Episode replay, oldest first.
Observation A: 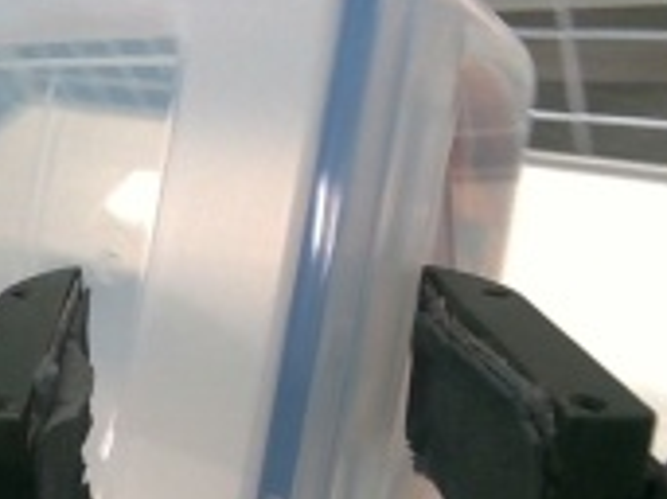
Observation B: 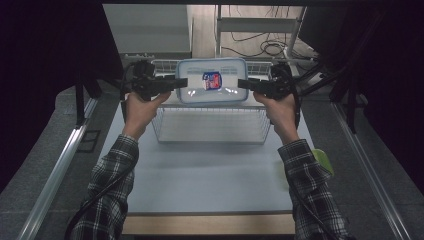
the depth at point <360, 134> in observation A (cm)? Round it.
10cm
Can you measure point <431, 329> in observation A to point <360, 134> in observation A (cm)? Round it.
2cm
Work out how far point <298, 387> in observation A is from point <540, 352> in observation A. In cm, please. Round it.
3cm
